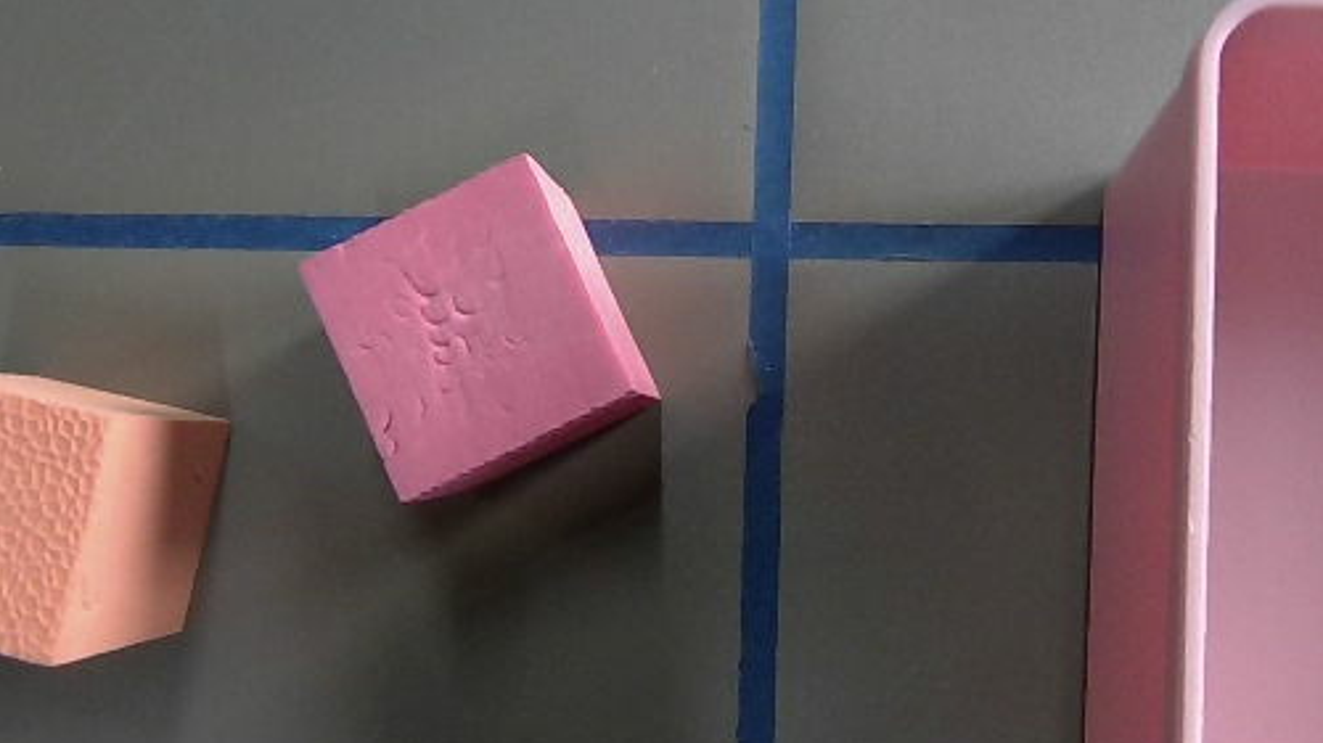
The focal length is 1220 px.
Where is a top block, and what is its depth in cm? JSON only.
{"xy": [477, 331], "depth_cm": 28.0}
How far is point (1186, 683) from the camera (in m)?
0.221
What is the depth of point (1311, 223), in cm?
31.8
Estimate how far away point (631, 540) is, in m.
0.332
